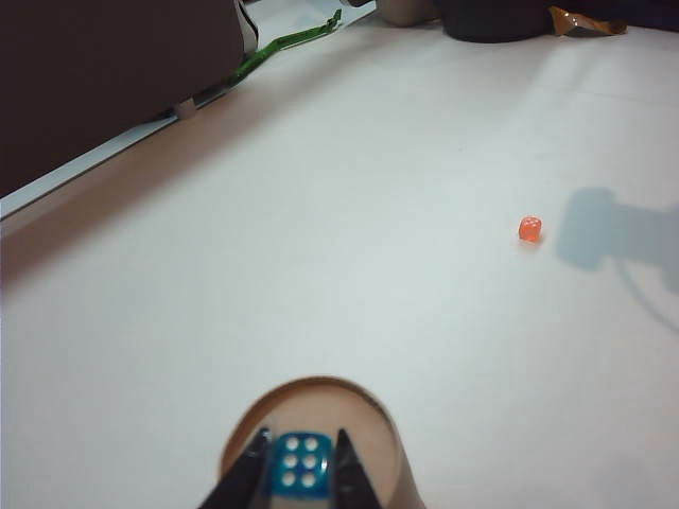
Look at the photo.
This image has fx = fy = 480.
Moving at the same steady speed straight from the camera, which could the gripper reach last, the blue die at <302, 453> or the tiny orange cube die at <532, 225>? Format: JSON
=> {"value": "the tiny orange cube die"}
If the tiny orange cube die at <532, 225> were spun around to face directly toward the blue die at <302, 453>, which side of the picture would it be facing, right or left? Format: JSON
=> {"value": "left"}
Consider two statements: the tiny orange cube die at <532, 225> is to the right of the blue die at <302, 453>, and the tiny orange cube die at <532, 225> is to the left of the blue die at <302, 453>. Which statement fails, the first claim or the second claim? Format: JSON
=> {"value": "the second claim"}
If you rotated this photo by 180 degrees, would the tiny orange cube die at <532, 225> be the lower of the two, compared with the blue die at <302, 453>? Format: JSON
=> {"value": "yes"}
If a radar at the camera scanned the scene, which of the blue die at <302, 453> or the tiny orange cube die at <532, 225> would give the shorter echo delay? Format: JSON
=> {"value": "the blue die"}
